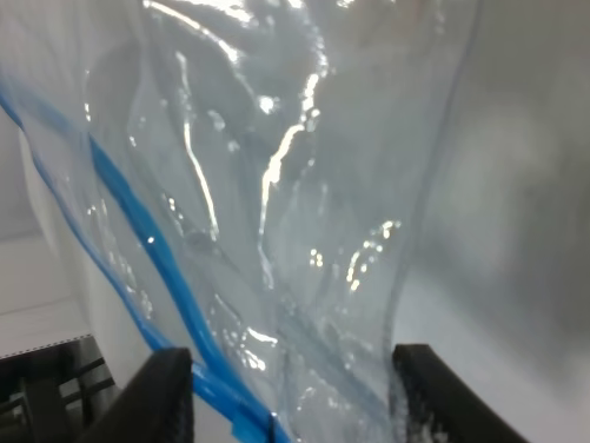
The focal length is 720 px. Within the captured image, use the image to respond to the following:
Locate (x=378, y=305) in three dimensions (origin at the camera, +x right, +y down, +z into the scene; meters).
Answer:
(0.020, 0.020, 0.175)

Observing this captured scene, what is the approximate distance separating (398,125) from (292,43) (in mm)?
47

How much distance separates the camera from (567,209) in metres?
0.12

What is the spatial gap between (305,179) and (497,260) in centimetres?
7.1

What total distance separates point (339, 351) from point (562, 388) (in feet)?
0.25

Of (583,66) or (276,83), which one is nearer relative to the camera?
(583,66)

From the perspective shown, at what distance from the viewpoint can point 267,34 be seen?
19.5cm

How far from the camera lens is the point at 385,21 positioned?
14.8 centimetres

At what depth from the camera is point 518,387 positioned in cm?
13.6

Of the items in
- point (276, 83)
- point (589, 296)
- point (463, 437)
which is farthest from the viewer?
point (276, 83)

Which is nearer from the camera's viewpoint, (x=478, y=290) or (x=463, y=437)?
(x=463, y=437)

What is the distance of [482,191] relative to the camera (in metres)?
0.13

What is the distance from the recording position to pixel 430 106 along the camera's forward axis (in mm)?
142

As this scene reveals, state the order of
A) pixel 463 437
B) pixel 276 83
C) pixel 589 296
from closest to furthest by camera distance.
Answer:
pixel 463 437, pixel 589 296, pixel 276 83

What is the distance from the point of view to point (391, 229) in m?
0.16

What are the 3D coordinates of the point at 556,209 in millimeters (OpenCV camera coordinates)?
(43, -2, 119)

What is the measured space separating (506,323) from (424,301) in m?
0.03

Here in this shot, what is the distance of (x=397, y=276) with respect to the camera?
0.17 meters

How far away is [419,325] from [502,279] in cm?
3.2

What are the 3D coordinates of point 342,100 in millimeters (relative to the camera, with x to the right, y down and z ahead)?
(11, -29, 169)

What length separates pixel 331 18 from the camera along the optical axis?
16.6 centimetres
